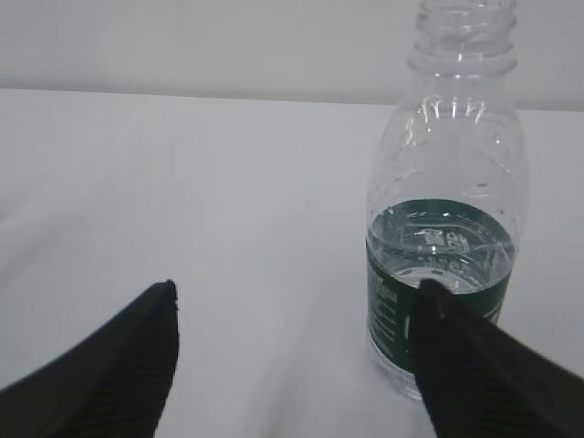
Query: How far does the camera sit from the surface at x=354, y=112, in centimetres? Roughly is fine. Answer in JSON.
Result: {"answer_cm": 47}
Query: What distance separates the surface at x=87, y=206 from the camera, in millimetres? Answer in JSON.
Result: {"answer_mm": 370}
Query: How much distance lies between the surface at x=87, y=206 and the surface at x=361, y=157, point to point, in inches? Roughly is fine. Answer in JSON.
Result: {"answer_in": 9}
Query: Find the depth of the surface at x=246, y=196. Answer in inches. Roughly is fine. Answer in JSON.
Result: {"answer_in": 14}
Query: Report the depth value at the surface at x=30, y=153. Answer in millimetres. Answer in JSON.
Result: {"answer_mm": 456}
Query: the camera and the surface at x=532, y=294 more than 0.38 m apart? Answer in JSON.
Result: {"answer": false}
